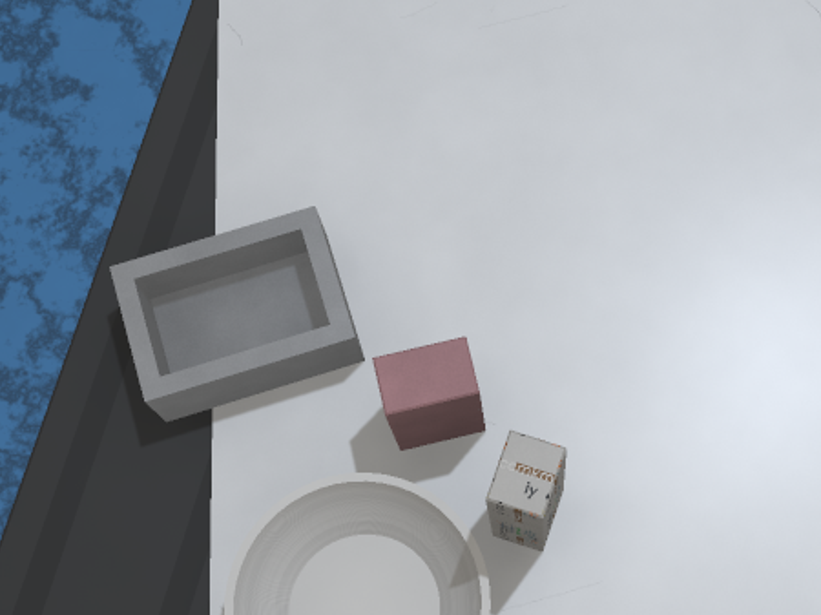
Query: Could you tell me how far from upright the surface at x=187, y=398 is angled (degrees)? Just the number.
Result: 1
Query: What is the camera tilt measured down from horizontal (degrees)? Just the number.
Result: 70
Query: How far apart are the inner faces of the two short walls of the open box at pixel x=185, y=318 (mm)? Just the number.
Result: 69
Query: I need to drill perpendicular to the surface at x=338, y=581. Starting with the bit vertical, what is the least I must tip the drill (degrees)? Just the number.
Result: 0
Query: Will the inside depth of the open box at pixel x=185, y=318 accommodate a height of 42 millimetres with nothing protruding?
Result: No.
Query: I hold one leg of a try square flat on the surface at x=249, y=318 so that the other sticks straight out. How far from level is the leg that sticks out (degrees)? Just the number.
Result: 90
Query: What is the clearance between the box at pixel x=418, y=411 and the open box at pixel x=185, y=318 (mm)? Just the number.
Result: 20
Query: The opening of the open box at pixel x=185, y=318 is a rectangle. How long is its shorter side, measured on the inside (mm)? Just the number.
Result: 43
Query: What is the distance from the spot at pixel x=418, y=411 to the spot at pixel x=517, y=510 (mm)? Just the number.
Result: 60
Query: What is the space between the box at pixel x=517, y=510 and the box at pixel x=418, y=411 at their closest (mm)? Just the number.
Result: 22
